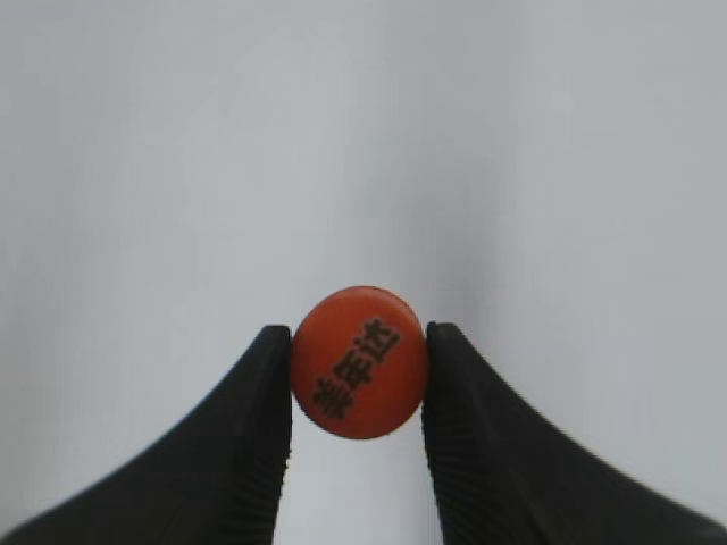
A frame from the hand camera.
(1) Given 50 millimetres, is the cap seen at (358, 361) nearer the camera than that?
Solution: no
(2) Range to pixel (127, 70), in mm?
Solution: 463 millimetres
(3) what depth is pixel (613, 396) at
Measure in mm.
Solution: 427 millimetres
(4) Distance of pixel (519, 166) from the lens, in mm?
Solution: 453 millimetres
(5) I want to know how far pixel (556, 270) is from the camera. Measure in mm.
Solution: 440 millimetres
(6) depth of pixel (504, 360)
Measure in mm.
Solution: 430 millimetres
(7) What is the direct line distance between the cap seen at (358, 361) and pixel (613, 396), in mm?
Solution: 380 millimetres
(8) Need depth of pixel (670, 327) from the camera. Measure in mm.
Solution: 435 millimetres
